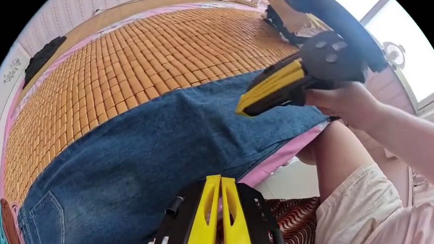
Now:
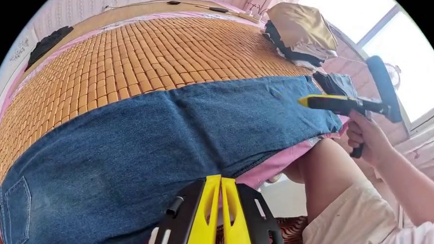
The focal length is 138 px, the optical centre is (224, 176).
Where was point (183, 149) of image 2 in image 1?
[209, 145]
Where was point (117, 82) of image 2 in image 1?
[132, 86]
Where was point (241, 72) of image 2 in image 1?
[250, 63]
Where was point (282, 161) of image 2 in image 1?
[295, 147]
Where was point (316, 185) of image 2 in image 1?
[327, 167]
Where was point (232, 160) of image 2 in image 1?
[251, 151]
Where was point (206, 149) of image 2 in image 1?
[229, 143]
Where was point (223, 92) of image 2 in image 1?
[236, 88]
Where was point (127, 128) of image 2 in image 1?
[153, 131]
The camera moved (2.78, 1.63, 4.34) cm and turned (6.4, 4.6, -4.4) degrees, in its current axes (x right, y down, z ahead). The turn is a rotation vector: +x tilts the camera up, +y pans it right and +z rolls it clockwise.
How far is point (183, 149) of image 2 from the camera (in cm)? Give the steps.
Same point in image 1: (209, 145)
Lens distortion: small
Without the rotation = (209, 145) rotated by (-6.4, -4.6, 4.4) degrees = (200, 159)
Shift in x = 200 − 183 = 17 px
Pixels from centre = 200 − 224 = -24 px
Depth = (focal length × move right − pixels from centre × move ahead) ÷ shift = (138 × 2.78 − (-24) × 4.34) ÷ 17 = (383.64 − (-104.16)) ÷ 17 = 487.8 ÷ 17 = 28.7 cm
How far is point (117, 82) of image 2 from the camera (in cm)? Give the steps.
Same point in image 1: (132, 86)
Lens distortion: too large to triangulate
Estimated depth ≈ 28.6 cm
